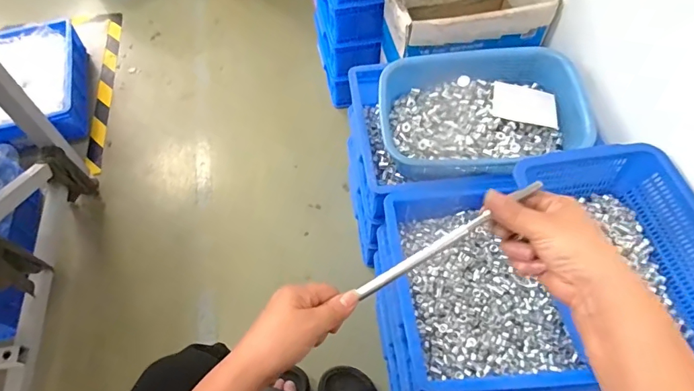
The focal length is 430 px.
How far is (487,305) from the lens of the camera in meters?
0.662

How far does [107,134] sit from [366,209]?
2.625 feet

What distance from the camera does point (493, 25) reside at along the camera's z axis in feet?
2.825

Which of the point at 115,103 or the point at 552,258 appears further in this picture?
the point at 115,103

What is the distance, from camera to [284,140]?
1.208 m

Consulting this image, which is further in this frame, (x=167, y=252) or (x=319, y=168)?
(x=319, y=168)

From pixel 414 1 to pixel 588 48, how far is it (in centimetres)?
37.5

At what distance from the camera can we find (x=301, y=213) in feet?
3.447

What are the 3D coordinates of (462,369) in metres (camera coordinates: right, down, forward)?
(0.156, 0.239, 0.595)

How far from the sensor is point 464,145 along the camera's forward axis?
2.561 feet

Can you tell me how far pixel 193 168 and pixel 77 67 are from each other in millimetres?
479

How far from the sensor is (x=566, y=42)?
2.882ft

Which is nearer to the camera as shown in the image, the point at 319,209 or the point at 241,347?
the point at 241,347

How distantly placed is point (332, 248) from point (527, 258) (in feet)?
2.035

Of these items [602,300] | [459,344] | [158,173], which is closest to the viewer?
[602,300]

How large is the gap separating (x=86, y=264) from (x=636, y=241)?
3.468ft

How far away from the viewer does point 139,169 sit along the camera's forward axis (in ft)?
3.488

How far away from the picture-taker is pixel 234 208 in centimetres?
106.3

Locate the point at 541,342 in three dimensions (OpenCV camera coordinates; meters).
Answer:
(0.277, 0.212, 0.632)

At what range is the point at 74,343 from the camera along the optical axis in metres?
0.791

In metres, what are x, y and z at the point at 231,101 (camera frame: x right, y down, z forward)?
(-0.343, -0.277, 1.258)

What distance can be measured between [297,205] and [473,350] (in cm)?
57.3

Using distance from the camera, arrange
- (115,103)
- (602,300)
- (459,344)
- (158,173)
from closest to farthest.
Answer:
(602,300) → (459,344) → (158,173) → (115,103)
